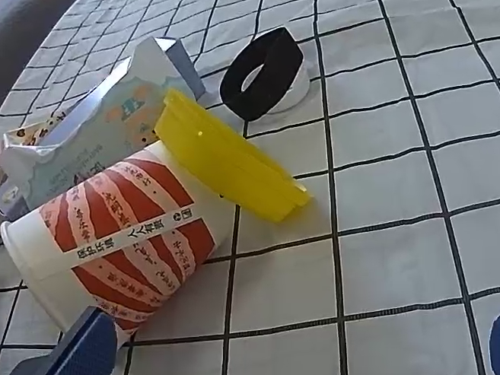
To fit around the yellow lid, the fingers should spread 2 centimetres.
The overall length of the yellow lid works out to 7 centimetres.
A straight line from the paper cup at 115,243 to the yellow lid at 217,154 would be 5 centimetres long.
